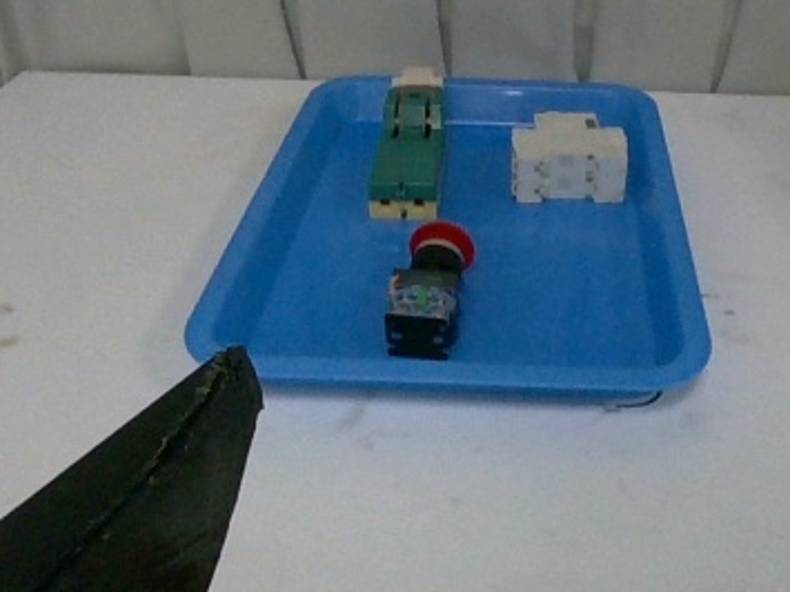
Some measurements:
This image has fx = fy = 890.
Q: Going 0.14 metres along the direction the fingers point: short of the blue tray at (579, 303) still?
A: Yes.
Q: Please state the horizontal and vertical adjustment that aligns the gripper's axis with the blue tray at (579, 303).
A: Right: 0.025 metres, then down: 0.252 metres.
